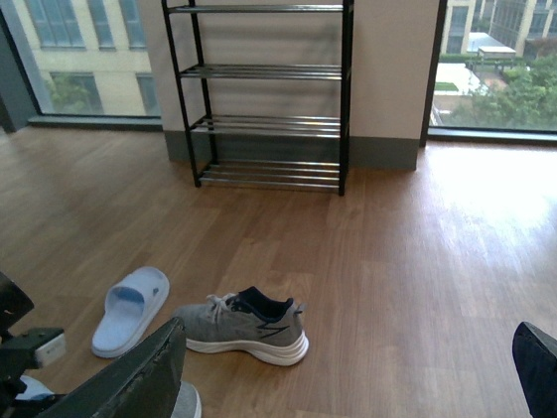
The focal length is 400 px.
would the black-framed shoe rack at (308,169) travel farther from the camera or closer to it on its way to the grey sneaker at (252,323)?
Closer
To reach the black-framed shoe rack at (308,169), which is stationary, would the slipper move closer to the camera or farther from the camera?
Farther
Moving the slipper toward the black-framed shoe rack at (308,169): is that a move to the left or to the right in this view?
Right
